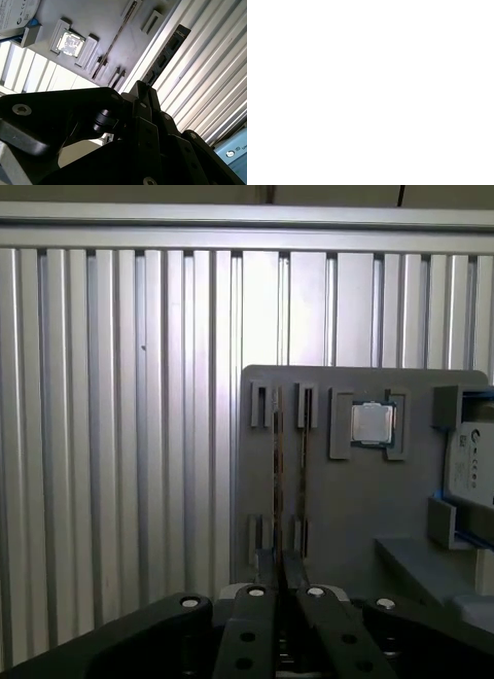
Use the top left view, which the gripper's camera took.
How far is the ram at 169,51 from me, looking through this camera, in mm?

136 mm

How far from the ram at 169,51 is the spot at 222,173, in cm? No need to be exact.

9 cm

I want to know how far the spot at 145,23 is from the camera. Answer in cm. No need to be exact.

30 cm

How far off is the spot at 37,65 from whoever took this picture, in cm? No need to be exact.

34 cm

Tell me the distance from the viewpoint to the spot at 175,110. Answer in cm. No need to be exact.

37 cm

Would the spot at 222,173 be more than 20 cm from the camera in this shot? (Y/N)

N

